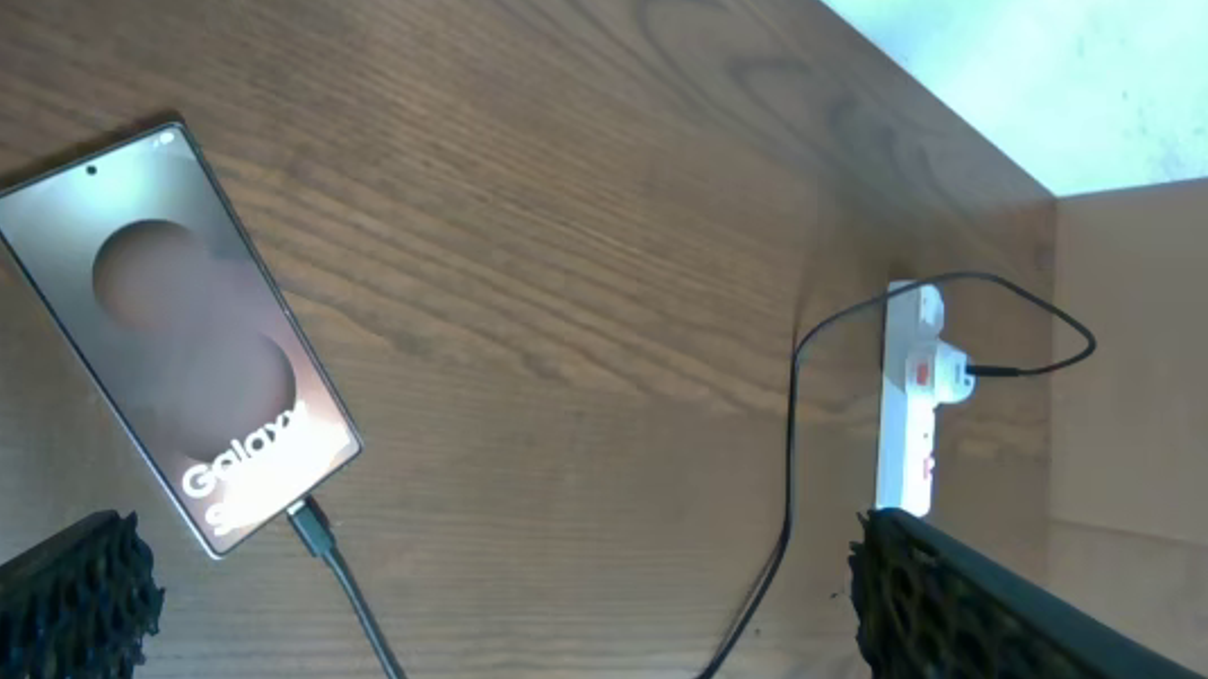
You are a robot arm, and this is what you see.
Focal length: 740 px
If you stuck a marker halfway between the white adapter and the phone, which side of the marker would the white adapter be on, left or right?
right

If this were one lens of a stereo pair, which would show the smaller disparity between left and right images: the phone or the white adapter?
the white adapter

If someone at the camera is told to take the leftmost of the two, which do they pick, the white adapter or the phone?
the phone

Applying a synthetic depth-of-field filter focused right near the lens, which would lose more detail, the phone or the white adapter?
the white adapter

